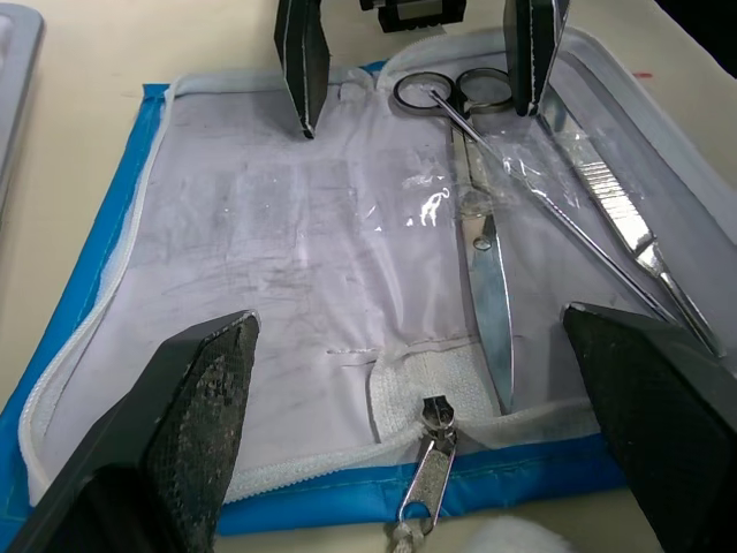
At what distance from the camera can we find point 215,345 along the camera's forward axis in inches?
2.96

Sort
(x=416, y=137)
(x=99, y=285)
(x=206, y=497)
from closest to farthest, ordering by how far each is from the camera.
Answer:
(x=206, y=497) → (x=99, y=285) → (x=416, y=137)

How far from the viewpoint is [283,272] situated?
0.120 m

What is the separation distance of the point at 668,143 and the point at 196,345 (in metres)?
0.142

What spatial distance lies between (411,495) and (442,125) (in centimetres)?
11.3

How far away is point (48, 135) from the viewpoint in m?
0.180

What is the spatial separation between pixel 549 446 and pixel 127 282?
0.366ft

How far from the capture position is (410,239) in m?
0.122

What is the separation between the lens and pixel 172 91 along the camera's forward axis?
0.177 m

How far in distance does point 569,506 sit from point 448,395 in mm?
30

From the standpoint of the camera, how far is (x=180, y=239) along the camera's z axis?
0.427 ft

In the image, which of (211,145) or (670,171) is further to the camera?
(211,145)

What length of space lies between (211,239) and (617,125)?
13.0 cm

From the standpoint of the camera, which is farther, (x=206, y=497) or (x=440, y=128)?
(x=440, y=128)

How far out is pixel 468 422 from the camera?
0.305 feet

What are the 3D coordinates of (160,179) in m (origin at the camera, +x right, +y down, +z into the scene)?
(-0.069, -0.031, 0.147)

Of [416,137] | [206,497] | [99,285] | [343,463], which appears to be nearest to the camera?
[206,497]

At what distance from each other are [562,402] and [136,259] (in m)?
0.115

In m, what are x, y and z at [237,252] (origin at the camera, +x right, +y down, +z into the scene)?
(-0.037, -0.006, 0.125)

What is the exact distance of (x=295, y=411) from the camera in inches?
3.84

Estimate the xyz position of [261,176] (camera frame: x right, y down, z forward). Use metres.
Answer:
(-0.035, -0.031, 0.143)

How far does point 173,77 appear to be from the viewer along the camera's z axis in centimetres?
19.4

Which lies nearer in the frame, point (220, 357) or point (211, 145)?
point (220, 357)
